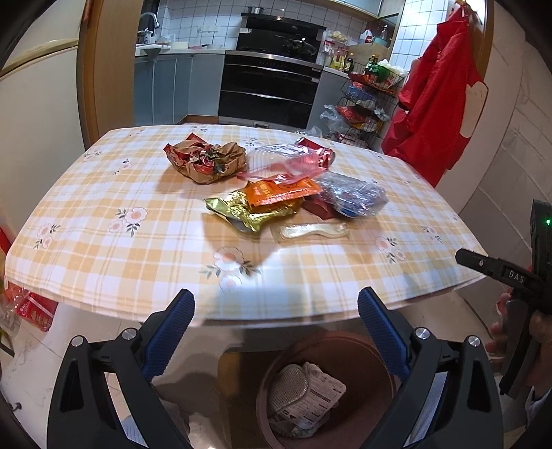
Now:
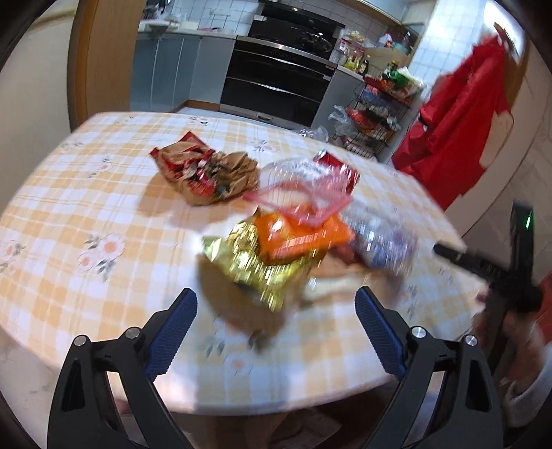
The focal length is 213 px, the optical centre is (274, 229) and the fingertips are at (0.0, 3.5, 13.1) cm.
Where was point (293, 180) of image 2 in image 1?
[275, 162]
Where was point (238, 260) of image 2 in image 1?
[231, 210]
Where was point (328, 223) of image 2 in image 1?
[301, 183]
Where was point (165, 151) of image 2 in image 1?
[175, 147]
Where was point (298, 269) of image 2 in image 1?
[277, 214]
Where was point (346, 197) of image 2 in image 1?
[320, 169]
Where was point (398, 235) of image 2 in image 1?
[364, 188]
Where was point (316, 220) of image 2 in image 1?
[291, 181]
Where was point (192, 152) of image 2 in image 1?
[195, 146]
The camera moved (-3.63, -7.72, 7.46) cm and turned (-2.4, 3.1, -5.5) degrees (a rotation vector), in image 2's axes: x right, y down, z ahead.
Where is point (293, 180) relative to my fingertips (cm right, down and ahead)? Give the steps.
Same point in image 1: (275, 162)
Lens distortion: too large to triangulate
Depth by eye ≈ 26.6 cm
Right of the camera = (x − centre x) × depth ÷ focal length = (293 − 274) × 26.6 ÷ 213 = 2.4 cm
Down from the camera = (y − centre y) × depth ÷ focal length = (180 − 229) × 26.6 ÷ 213 = -6.1 cm
Offset = (right, down, depth) − fingertips = (2.4, -6.1, 26.6) − (0.0, 3.5, 13.1) = (2.4, -9.6, 13.5) cm
Between the fingers? no
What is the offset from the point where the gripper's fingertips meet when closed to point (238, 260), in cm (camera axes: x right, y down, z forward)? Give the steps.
Same point in image 1: (231, 210)
Lens distortion: small
Without the rotation = (231, 210) rotated by (2.4, -3.1, 5.5) degrees = (221, 196)
Parallax in y = 196 − 260 = -64 px
Pixels from centre = 196 − 229 = -33 px
Depth = (focal length × move down − pixels from centre × move ahead) ÷ parallax = (213 × (-7.72) − (-33) × 7.46) ÷ (-64) = (-1644.36 − (-246.18)) ÷ (-64) = -1398.18 ÷ (-64) = 21.8 cm
Right of the camera = (x − centre x) × depth ÷ focal length = (238 − 274) × 21.8 ÷ 213 = -3.7 cm
Down from the camera = (y − centre y) × depth ÷ focal length = (260 − 229) × 21.8 ÷ 213 = 3.2 cm
Offset = (right, down, depth) − fingertips = (-3.7, 3.2, 21.8) − (0.0, 3.5, 13.1) = (-3.7, -0.3, 8.7) cm
Between the fingers? no
